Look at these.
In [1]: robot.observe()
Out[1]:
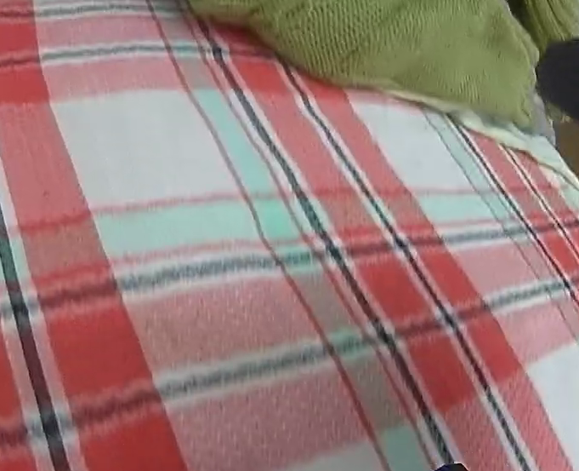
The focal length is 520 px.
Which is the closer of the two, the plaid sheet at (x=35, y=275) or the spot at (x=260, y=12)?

plaid sheet at (x=35, y=275)

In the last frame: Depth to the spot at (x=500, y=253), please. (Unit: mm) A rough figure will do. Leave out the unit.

315

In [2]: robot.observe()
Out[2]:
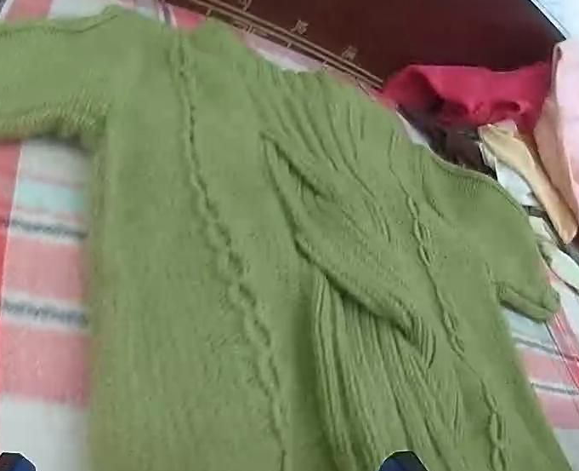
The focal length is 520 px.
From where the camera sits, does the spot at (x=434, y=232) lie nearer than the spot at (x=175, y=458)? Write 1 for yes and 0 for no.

0

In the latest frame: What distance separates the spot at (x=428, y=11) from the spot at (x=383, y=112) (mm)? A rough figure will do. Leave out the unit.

232

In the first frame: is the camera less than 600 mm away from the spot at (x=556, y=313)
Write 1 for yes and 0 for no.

1

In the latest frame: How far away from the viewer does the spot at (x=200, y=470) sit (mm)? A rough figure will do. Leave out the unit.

174

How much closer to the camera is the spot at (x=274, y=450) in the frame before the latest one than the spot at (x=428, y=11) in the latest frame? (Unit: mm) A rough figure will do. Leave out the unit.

428

